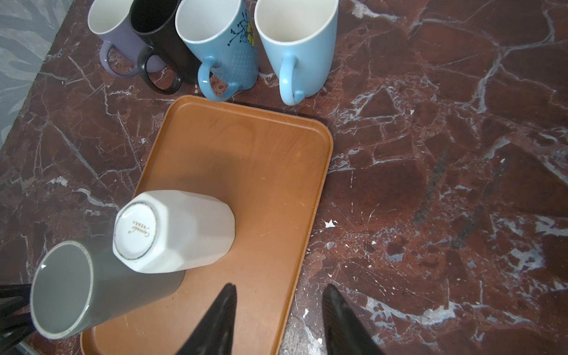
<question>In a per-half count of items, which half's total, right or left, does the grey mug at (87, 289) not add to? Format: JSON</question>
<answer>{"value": "right"}</answer>
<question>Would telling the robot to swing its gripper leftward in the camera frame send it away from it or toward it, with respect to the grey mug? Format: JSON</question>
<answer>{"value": "toward it"}</answer>
